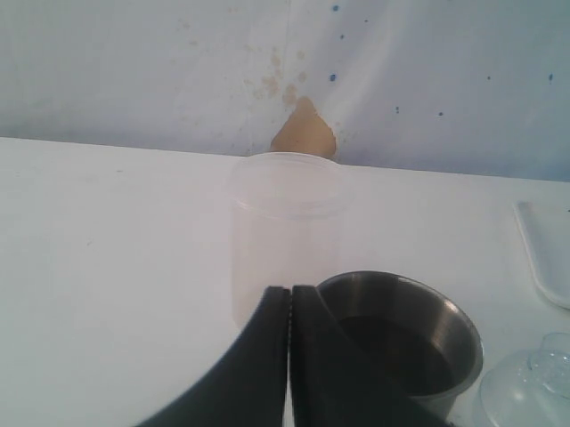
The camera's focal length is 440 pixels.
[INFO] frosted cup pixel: (285,228)
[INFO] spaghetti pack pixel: not in the image
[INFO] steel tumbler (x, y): (401,330)
